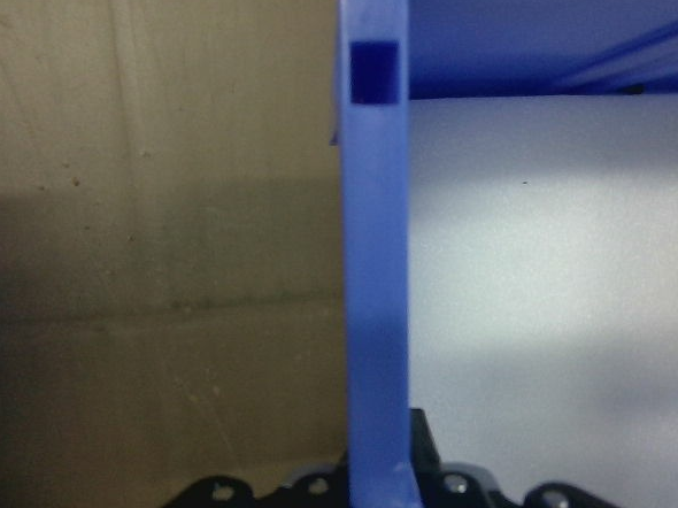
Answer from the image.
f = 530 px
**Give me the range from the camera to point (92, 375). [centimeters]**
approximately 30.5 cm

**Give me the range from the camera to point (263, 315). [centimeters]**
approximately 30.8 cm

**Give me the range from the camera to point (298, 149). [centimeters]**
approximately 29.6 cm

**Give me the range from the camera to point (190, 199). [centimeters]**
approximately 29.5 cm

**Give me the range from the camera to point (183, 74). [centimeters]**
approximately 28.5 cm

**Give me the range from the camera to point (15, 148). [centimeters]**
approximately 28.3 cm

